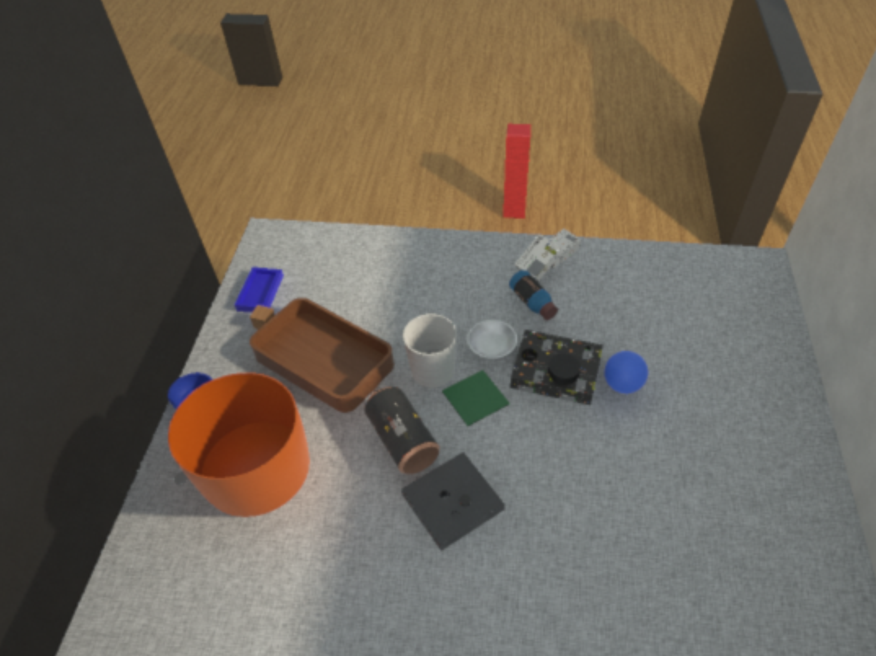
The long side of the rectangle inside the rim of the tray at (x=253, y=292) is 82 millimeters.
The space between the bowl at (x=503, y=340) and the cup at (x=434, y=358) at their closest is 32 millimeters.
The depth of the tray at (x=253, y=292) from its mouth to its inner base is 9 millimeters.
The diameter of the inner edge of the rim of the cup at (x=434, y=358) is 77 millimeters.
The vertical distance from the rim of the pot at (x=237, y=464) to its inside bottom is 115 millimeters.
